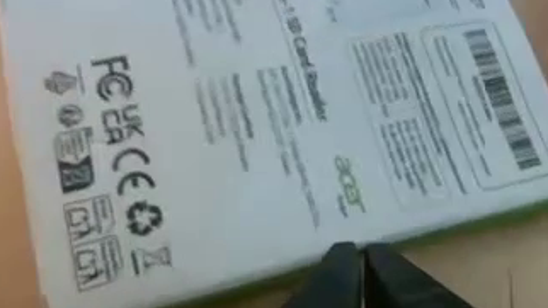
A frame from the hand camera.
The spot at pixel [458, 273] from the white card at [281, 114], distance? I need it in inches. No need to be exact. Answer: About 2 inches.
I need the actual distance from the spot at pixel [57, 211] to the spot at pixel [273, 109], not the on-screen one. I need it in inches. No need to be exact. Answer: About 2 inches.
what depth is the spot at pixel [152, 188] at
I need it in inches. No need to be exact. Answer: About 4 inches.
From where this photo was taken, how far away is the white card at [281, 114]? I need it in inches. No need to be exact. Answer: About 5 inches.
